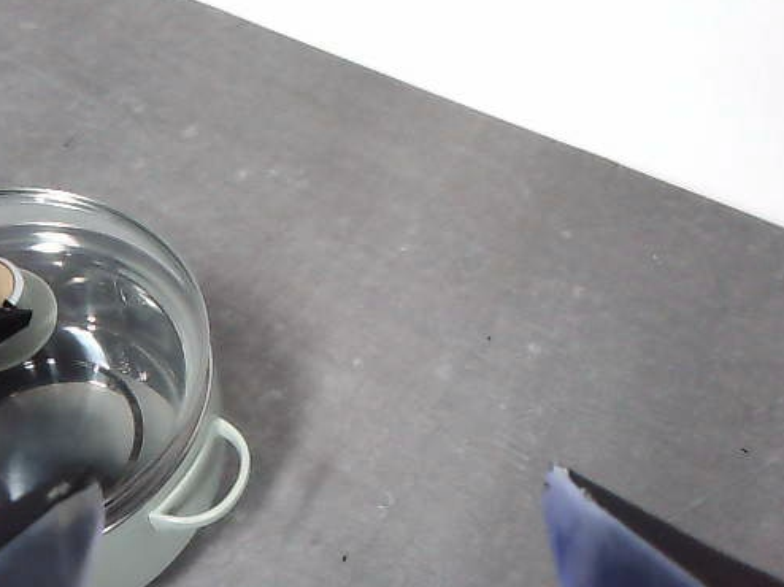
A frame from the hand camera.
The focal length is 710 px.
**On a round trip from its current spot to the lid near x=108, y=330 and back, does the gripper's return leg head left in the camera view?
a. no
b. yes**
a.

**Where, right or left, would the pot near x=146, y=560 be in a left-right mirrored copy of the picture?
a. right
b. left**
a.

